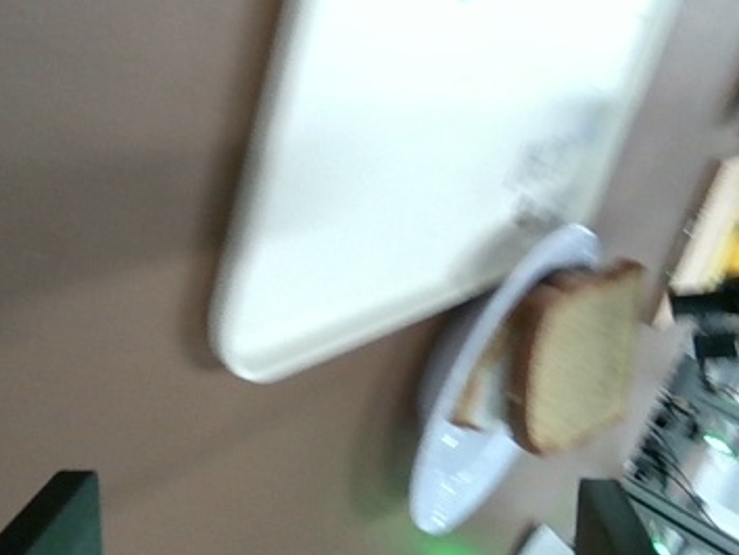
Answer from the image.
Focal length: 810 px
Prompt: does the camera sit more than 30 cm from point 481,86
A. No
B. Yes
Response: B. Yes

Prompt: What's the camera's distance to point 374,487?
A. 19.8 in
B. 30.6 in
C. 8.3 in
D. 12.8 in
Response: A. 19.8 in

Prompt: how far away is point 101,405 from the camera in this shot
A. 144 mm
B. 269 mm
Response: B. 269 mm

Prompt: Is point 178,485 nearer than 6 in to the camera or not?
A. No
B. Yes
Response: A. No

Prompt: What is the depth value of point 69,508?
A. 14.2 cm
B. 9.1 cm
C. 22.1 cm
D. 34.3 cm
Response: A. 14.2 cm

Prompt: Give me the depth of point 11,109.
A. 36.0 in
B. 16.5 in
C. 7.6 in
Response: C. 7.6 in

